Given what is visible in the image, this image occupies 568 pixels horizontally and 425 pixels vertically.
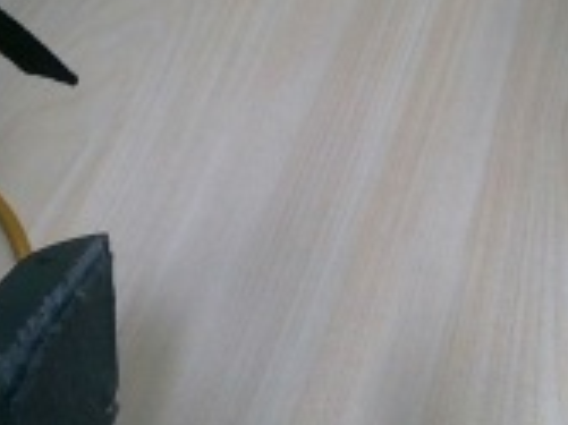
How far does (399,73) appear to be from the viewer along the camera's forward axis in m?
0.250

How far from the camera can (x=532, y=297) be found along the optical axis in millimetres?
197

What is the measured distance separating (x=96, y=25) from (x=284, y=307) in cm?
14.0

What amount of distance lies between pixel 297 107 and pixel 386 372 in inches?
3.80

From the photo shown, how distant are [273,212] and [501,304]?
0.230 ft

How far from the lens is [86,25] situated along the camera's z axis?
0.907ft

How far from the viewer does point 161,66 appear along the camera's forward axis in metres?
0.260

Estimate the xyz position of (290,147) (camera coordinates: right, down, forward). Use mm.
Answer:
(2, -20, 234)

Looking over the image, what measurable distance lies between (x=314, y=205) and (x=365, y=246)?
21mm

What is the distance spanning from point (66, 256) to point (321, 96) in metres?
0.162

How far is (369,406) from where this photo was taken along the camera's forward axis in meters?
0.182

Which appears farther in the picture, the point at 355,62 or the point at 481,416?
the point at 355,62

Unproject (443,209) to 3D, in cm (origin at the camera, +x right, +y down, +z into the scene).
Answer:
(4.7, -0.1, 21.6)

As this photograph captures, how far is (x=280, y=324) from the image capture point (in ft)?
0.647

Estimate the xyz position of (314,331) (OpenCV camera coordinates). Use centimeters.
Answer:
(0.8, 3.2, 19.5)

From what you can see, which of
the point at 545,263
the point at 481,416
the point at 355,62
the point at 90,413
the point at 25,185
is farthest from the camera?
the point at 355,62

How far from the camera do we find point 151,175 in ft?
0.760

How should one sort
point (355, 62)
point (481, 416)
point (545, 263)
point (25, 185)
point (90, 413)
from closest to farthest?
point (90, 413) → point (481, 416) → point (545, 263) → point (25, 185) → point (355, 62)

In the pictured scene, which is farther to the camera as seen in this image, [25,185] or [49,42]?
[49,42]

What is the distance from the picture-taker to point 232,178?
0.749 feet

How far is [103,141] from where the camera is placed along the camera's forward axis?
0.792 feet

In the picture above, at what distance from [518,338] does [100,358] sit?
0.128 meters

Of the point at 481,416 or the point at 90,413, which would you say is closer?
the point at 90,413
